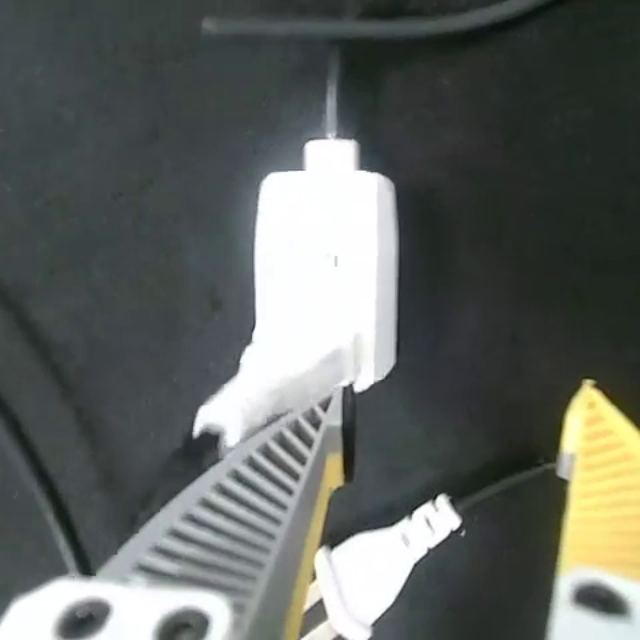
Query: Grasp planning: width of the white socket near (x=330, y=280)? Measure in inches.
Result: 1.3 inches
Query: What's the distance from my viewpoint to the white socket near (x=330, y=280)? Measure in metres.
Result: 0.137 metres
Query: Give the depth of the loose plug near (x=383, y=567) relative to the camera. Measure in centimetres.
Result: 15.5 centimetres
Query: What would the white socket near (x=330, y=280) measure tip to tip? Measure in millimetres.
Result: 48 millimetres
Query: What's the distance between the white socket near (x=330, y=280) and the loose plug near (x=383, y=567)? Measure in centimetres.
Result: 7.5 centimetres
